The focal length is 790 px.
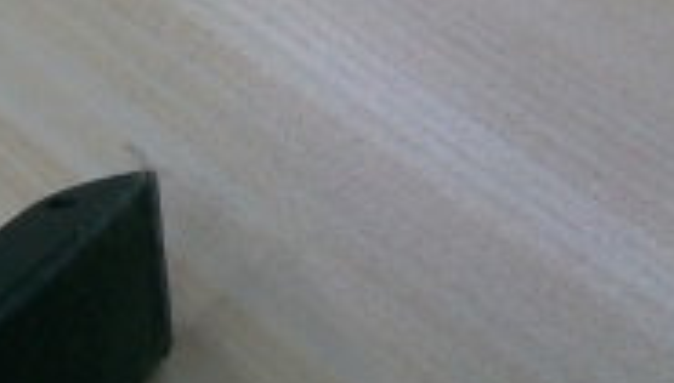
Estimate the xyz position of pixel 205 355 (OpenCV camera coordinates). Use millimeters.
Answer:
(-15, 20, 102)

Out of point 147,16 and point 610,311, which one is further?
point 147,16

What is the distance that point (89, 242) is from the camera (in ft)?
0.228

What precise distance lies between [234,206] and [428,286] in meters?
0.028

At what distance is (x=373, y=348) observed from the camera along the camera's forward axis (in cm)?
9.9

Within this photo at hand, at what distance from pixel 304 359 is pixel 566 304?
0.033m

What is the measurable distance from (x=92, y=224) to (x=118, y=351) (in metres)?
0.012

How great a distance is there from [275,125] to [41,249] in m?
0.051

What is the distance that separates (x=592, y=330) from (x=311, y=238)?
1.49 inches

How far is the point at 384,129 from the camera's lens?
11.1 cm

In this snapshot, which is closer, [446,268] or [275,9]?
[446,268]

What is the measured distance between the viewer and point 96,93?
4.74 inches

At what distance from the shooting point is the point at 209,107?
0.117 metres

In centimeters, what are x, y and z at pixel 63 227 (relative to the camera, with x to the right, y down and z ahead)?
(-2.2, 0.3, 7.0)

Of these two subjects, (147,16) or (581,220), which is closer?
(581,220)

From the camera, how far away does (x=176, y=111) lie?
0.384 feet

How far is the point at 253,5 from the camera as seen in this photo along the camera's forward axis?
0.123m

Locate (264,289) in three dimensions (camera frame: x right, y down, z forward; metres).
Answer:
(-0.009, 0.012, 0.104)

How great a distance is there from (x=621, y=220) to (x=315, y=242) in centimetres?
4.0

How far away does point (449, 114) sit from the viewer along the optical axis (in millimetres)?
111

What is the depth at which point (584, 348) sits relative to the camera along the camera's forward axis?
9.5cm
